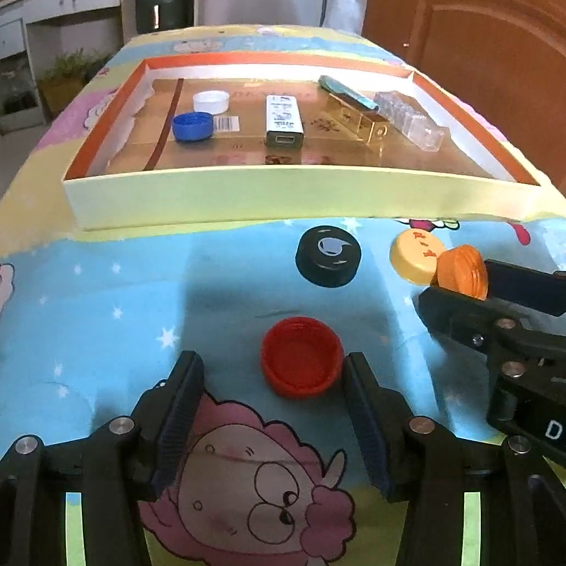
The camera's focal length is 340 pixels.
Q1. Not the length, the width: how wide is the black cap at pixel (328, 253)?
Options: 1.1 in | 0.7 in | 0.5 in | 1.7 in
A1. 1.1 in

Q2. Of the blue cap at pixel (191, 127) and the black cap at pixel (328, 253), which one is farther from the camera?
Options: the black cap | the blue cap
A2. the blue cap

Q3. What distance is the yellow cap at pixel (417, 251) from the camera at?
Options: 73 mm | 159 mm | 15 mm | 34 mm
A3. 159 mm

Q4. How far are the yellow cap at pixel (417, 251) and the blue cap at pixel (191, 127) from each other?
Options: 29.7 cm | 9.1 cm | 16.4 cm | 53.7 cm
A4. 16.4 cm

